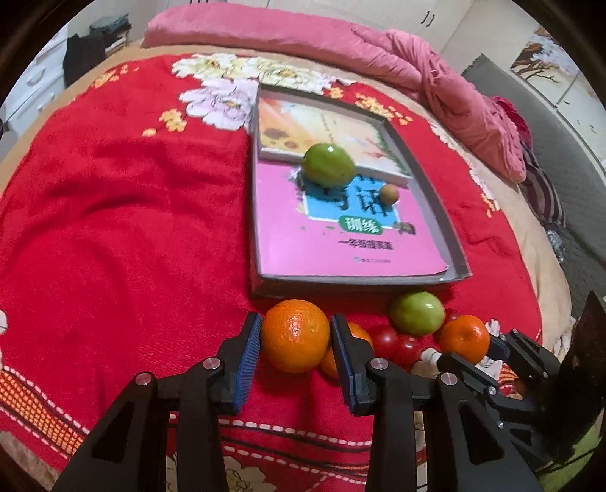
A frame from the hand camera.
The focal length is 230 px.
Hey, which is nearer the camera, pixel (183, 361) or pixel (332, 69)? Pixel (183, 361).
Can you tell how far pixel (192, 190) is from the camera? 18.9 cm.
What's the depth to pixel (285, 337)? 10.4 cm.
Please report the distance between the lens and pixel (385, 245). 22.1 cm.
